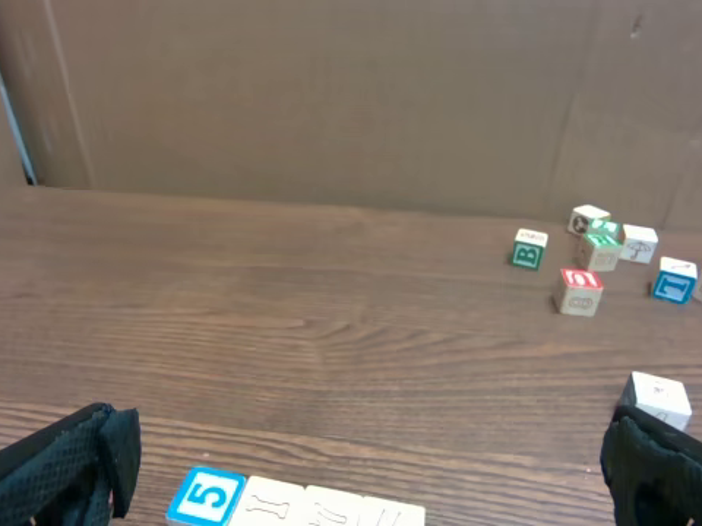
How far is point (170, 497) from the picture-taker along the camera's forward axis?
0.864 ft

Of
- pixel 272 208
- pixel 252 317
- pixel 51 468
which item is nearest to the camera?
pixel 51 468

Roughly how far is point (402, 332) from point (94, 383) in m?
0.237

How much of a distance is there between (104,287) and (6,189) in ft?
1.130

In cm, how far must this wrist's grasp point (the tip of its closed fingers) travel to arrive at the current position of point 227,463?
21.9

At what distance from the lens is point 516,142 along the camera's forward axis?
567 mm

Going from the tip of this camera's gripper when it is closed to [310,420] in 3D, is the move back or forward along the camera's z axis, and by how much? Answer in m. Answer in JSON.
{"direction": "forward", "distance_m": 0.219}

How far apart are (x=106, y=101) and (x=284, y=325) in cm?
42.8

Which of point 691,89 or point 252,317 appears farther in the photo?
point 691,89

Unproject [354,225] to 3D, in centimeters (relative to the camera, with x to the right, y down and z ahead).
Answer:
(0.4, -4.5, 57.9)

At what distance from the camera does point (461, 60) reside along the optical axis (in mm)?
530

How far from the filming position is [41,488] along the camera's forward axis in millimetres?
71

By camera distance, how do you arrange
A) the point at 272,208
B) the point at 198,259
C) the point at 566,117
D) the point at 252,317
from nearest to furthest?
the point at 252,317
the point at 198,259
the point at 566,117
the point at 272,208

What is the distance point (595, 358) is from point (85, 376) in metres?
0.389

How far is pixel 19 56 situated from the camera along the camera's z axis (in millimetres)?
601

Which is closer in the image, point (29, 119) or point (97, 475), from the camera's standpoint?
point (97, 475)

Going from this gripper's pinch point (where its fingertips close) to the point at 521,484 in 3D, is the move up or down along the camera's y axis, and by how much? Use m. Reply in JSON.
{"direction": "down", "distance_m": 0.096}

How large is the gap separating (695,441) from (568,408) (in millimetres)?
280

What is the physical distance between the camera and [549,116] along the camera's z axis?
54.7cm

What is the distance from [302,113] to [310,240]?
16.5 cm

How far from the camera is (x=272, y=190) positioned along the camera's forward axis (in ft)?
2.115

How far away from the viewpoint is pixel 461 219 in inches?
23.75

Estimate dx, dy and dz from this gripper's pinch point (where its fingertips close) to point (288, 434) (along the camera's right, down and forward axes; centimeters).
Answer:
(-3.9, 7.6, 20.9)

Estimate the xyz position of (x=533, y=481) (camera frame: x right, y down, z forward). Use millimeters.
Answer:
(107, 129, 278)

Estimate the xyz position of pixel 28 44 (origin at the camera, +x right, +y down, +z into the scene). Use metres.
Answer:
(-0.405, -0.275, 0.592)

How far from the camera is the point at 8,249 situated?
0.510 metres

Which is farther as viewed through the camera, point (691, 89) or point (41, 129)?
point (41, 129)
